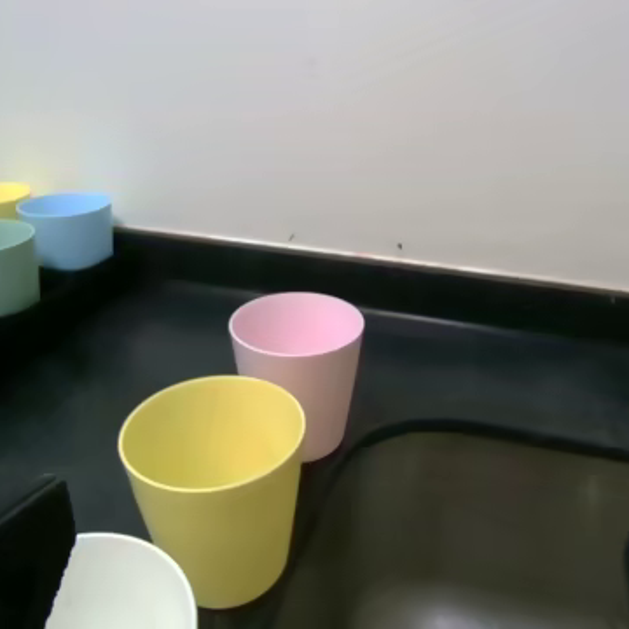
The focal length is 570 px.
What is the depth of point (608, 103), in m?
0.415
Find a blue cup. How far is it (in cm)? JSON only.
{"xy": [69, 217], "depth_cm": 47.7}
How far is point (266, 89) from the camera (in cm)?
47.0
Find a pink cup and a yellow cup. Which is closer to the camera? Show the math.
Pink cup: at (294, 329), depth: about 36.1 cm
Yellow cup: at (214, 435), depth: about 28.4 cm
Depths: 28.4 < 36.1
Answer: yellow cup
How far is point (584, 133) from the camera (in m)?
0.427
